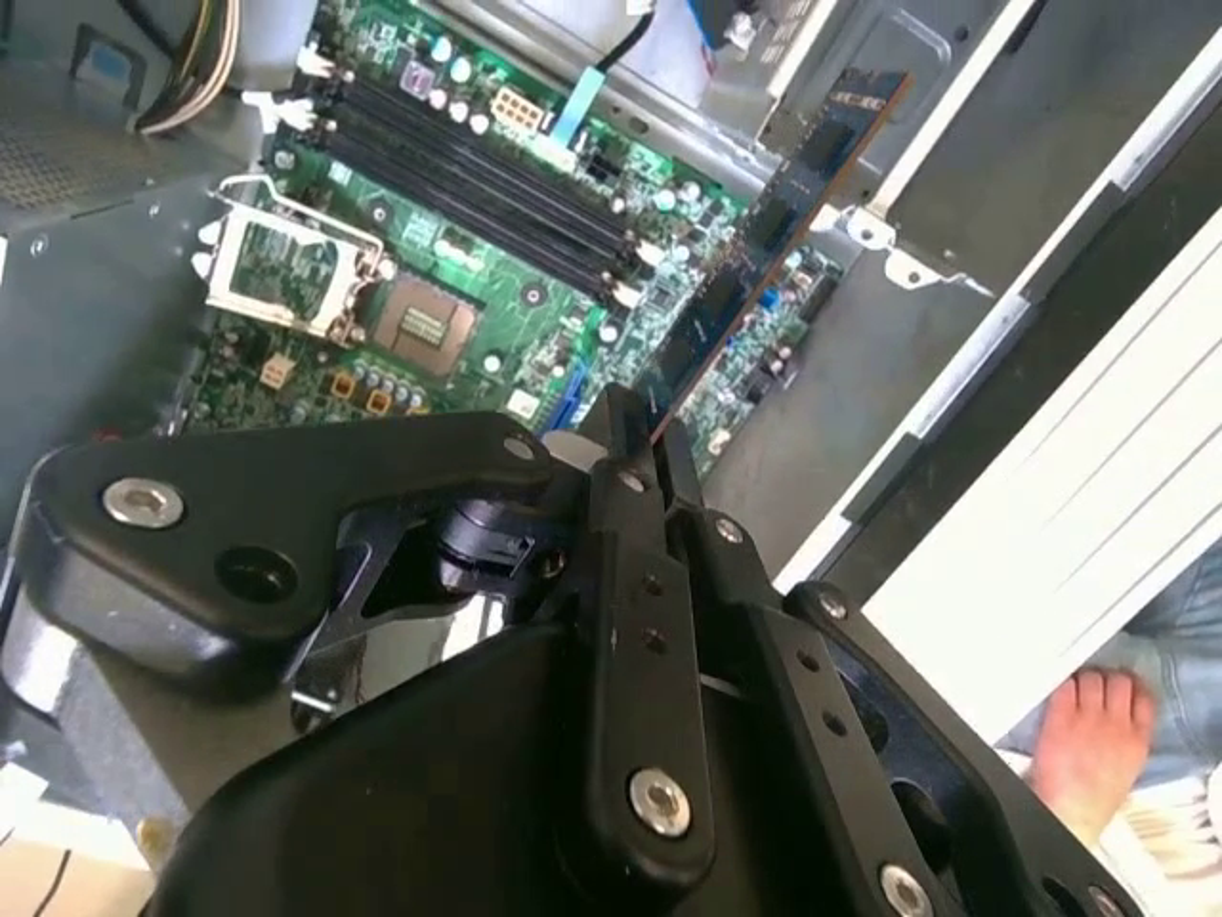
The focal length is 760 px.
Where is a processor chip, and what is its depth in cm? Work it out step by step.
Position in the image: (426, 325)
Endpoints: (385, 306), (465, 346)
Apparent size = sqrt((465 - 385)^2 + (346 - 306)^2) = 89 px
Actual size: about 4.0 cm
Depth = focal length * actual size / apparent size = 760 * 4.0 / 89 = 34.2 cm
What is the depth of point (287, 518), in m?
0.08
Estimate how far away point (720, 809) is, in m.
0.07
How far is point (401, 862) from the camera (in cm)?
5.6
